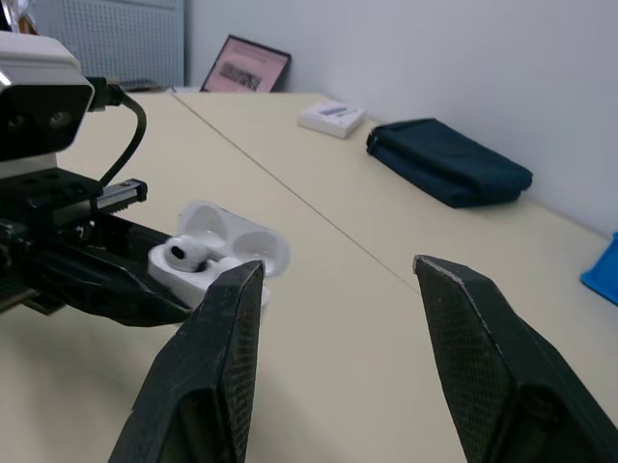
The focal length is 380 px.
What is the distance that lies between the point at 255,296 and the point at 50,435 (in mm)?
197

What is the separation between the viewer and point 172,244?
0.143 metres

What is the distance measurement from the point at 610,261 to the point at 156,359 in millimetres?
566

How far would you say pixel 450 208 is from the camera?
22.67 inches

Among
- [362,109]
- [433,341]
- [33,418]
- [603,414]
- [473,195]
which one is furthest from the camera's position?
[362,109]

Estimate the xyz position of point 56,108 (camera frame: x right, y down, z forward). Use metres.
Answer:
(-0.107, -0.054, 0.160)

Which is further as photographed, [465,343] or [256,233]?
[256,233]

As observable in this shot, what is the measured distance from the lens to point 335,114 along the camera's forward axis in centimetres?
76.7

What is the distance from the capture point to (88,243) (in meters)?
0.184

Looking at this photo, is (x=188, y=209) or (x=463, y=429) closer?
(x=463, y=429)

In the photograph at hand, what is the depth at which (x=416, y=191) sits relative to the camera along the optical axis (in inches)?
23.83

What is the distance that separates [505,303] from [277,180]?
1.562ft

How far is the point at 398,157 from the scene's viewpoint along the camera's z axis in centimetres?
63.7

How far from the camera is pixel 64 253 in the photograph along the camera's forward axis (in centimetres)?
15.8

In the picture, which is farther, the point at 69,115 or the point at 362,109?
the point at 362,109

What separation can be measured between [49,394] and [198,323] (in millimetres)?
217

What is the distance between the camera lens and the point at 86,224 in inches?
7.23

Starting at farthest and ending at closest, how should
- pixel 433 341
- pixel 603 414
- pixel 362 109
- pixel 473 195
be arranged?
1. pixel 362 109
2. pixel 473 195
3. pixel 433 341
4. pixel 603 414

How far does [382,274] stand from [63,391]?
289 millimetres

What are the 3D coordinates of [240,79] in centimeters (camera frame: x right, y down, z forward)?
(-19.9, -46.2, 111.4)

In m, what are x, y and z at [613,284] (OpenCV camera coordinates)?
(0.372, 0.059, 0.452)

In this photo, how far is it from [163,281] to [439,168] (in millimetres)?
529

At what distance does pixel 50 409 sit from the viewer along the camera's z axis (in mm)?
216
